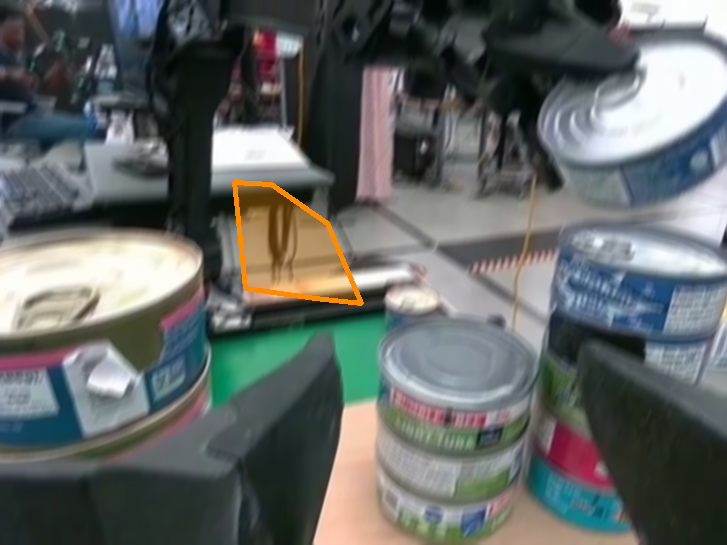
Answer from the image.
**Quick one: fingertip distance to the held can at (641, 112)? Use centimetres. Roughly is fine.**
17

